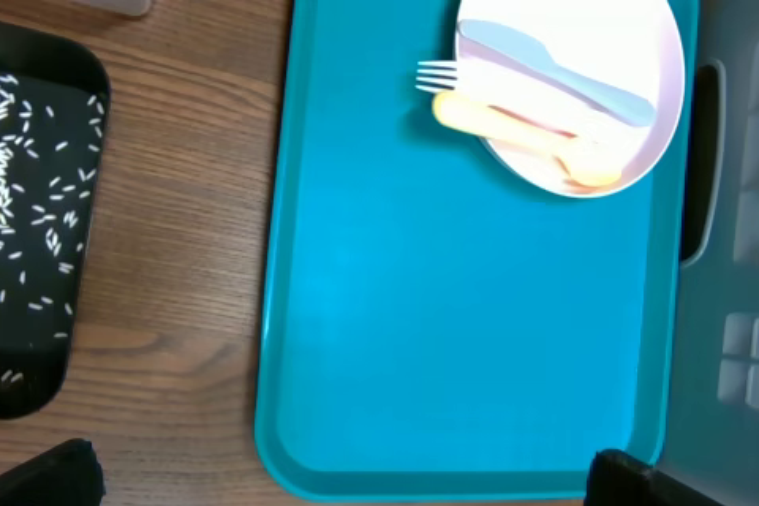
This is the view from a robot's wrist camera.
(1) The black tray at x=0, y=334, left of the hand or right of it?
Solution: left
(2) Project the fingertip-to-black tray at x=0, y=334 vector onto the approach axis: how long is it?
Solution: 6.4 in
